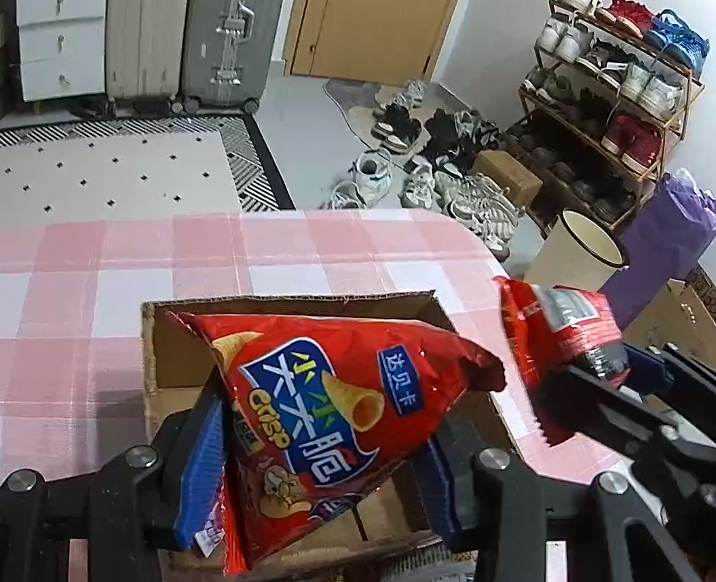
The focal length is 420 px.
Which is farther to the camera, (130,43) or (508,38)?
(508,38)

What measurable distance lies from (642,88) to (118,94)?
225.3 centimetres

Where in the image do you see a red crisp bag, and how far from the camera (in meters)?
(330, 415), 0.099 meters

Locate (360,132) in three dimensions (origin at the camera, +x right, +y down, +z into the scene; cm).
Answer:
(2.0, -79.2, 199.8)

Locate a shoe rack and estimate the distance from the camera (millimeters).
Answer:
(615,82), 1316 millimeters

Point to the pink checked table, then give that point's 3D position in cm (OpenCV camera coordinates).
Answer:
[11, 333], at (-35.2, 5.0, 32.1)

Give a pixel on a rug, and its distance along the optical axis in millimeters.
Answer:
[25,184], 1162 millimeters

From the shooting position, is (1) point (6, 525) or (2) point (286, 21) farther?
(2) point (286, 21)

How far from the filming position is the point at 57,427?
0.940 feet

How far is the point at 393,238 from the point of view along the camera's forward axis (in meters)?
0.610

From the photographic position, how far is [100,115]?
5.053 ft

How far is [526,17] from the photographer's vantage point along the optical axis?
192.1 centimetres

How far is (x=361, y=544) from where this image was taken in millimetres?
208

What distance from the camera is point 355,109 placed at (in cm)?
217.7

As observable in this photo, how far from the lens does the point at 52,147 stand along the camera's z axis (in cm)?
133.0

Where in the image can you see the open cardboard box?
(290,306)

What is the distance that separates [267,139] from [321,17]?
1.017 metres

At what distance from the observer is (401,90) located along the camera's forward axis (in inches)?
94.75

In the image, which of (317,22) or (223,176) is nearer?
(223,176)

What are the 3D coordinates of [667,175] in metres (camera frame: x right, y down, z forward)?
(1.253, -0.433, 1.291)

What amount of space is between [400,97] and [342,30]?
1.958ft

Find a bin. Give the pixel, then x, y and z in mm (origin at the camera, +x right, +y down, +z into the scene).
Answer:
(575, 252), at (706, -116, 1225)

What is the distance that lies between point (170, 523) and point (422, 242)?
58.9 centimetres
